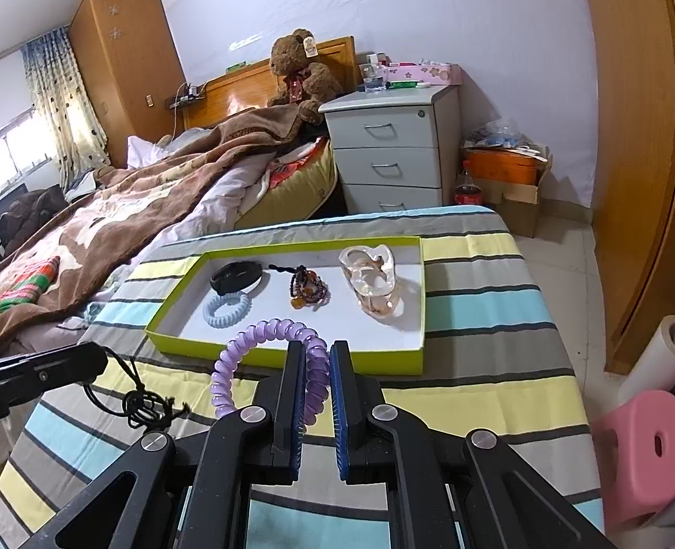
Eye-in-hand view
Locate a brown blanket with one point.
<109, 234>
